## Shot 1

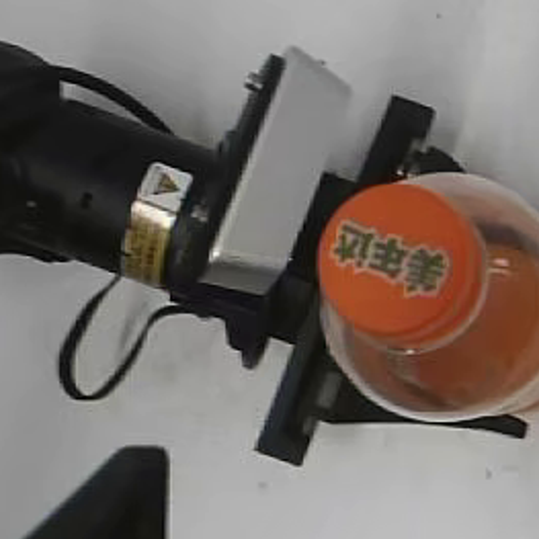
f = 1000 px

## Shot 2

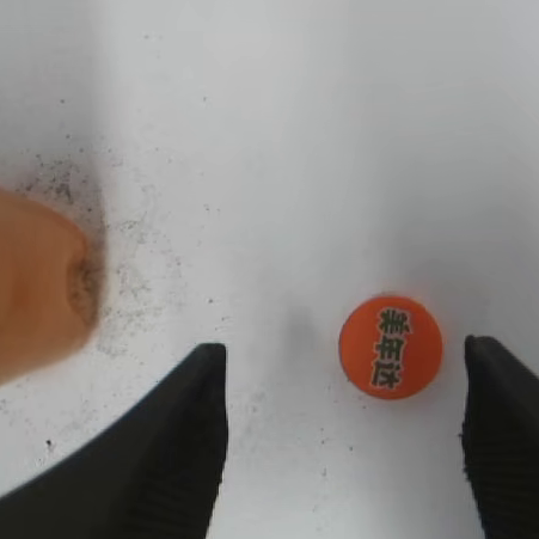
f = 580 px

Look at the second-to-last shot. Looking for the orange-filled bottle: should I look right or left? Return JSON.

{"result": "right"}

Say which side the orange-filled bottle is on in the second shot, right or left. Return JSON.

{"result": "left"}

